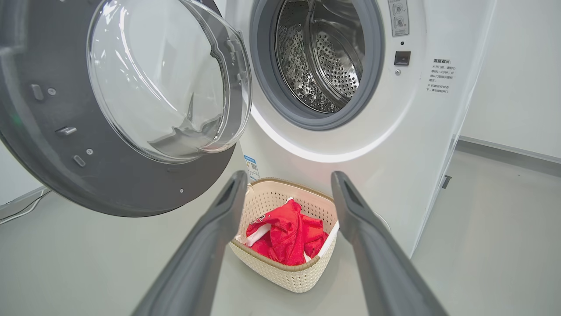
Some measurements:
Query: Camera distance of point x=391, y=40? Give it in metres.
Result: Depth: 0.321 m.
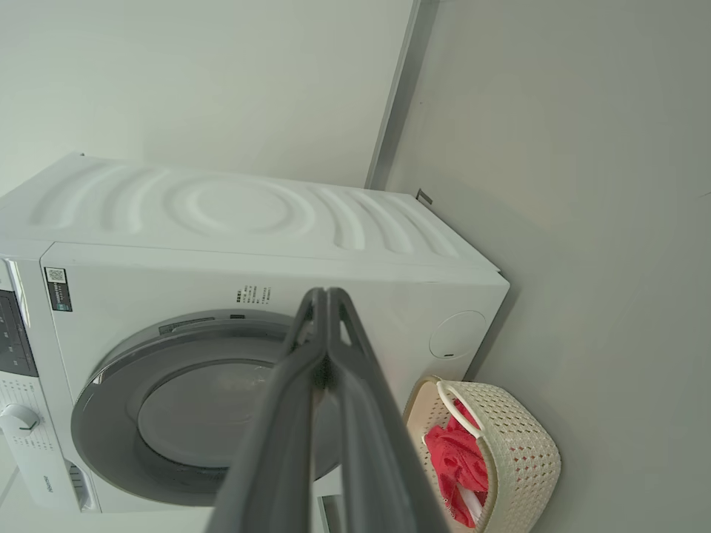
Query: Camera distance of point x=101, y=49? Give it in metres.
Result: Depth: 0.731 m.
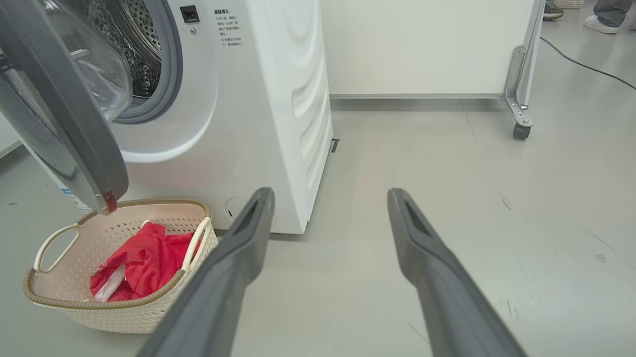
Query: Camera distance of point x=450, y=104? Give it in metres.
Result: Depth: 1.039 m.
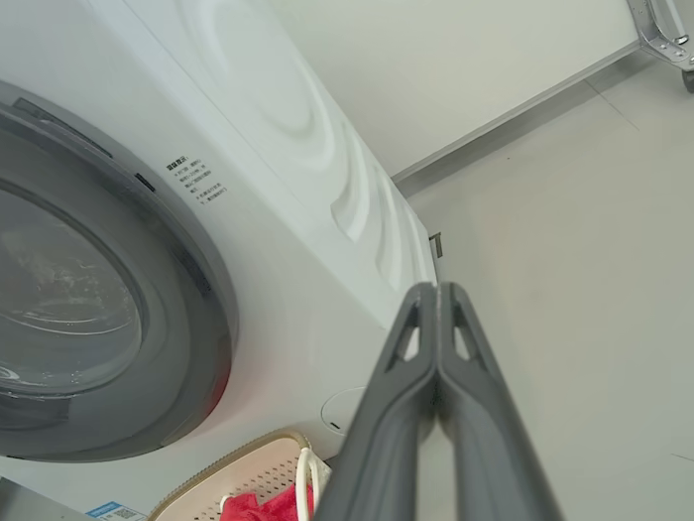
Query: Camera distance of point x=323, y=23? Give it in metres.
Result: Depth: 0.877 m.
